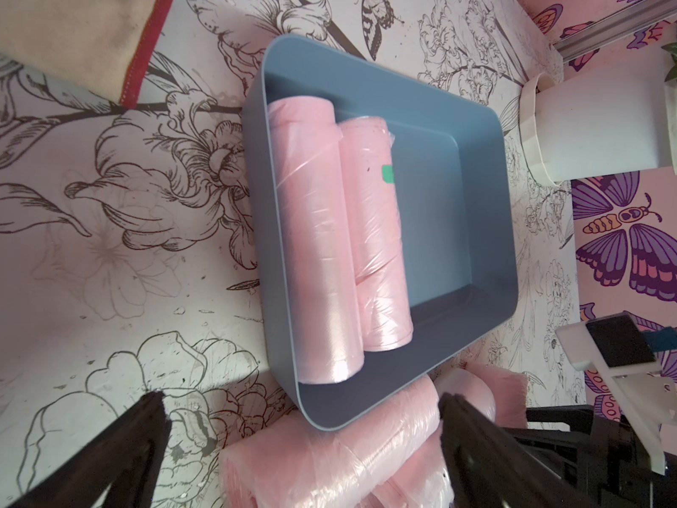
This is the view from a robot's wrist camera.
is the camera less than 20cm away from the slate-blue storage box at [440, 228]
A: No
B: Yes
A
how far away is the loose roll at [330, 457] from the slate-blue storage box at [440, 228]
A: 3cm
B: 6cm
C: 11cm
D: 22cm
D
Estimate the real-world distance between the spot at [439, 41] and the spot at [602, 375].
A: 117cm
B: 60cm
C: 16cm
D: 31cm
D
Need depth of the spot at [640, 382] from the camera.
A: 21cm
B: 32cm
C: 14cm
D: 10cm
A
